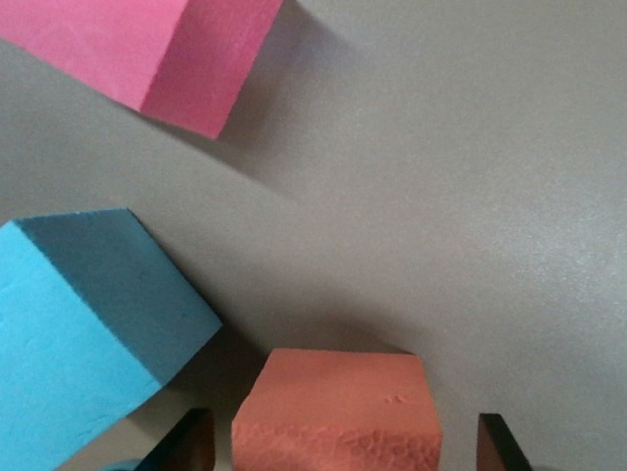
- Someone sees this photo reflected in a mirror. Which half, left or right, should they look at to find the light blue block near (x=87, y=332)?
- right
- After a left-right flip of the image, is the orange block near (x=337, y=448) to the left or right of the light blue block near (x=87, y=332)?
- left
